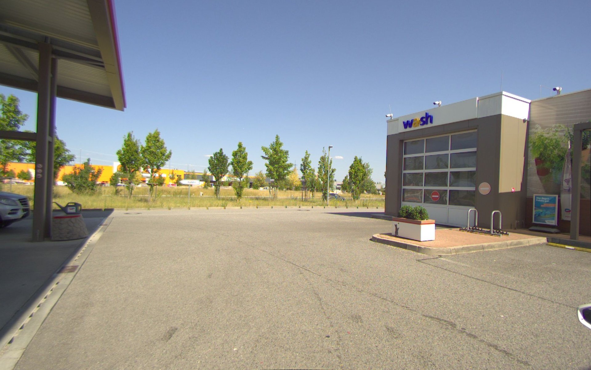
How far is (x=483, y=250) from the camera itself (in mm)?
6943

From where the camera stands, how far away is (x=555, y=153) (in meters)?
10.0

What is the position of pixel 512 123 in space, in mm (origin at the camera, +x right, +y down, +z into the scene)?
(7355, -2105, 10397)

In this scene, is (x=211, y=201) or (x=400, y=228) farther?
(x=211, y=201)

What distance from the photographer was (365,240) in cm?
791

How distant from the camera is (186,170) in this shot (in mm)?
65371

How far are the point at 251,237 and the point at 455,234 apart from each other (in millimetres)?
5549

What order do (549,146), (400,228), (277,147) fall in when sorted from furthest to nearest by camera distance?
(277,147) → (549,146) → (400,228)

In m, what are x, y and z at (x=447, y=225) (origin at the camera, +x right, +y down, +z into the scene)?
(5.51, 1.37, 11.16)

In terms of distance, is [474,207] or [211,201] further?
[211,201]

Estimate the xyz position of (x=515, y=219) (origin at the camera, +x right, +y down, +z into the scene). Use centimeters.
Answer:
(744, 104, 1036)

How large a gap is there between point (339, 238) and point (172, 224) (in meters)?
6.01

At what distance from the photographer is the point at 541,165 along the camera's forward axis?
10.4 meters

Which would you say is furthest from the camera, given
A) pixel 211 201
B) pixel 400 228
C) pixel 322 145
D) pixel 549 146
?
pixel 322 145

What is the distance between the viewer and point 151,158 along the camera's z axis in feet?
72.8

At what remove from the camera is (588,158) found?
30.6 ft

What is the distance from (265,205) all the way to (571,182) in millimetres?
16027

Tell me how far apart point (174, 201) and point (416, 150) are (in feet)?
55.9

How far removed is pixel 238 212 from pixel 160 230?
6.34 metres

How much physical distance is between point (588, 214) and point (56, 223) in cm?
1498

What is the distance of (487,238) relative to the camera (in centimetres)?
768

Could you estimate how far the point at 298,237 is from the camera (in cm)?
836

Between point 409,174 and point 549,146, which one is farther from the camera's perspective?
point 409,174
